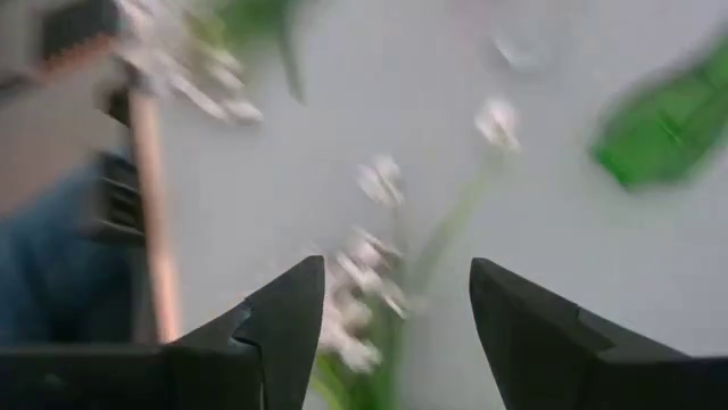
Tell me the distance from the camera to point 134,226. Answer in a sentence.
Along the camera's viewing axis, point 134,226 is 12 inches out.
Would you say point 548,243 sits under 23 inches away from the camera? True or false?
true
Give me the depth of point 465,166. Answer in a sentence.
From the viewpoint of this photo, point 465,166 is 11 inches away.
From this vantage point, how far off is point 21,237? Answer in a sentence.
The distance between the camera and point 21,237 comes out to 22 inches.
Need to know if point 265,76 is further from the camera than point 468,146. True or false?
true
